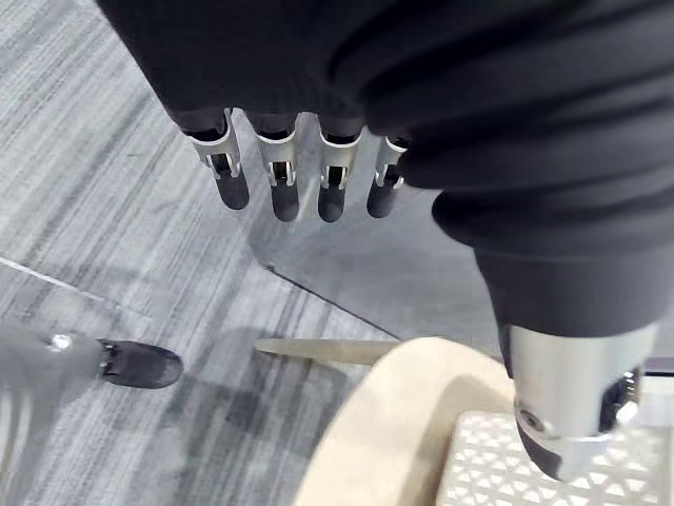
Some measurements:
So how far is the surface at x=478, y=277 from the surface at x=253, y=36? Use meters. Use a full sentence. Between the surface at x=478, y=277 and the surface at x=253, y=36, the distance is 0.441m.
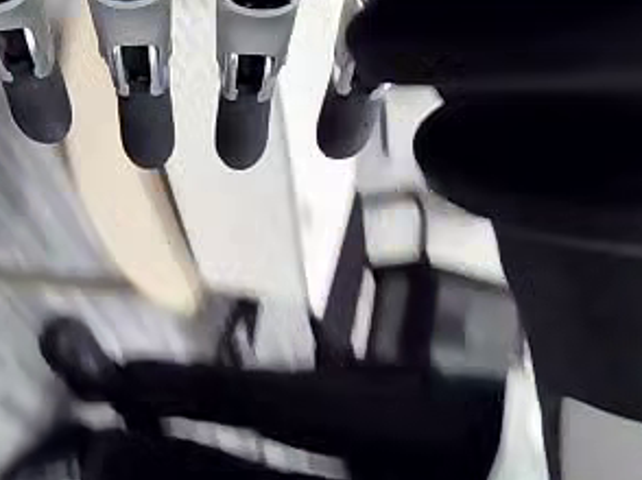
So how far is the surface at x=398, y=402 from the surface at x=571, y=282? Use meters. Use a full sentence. Between the surface at x=398, y=402 and the surface at x=571, y=282, the distance is 0.849m.
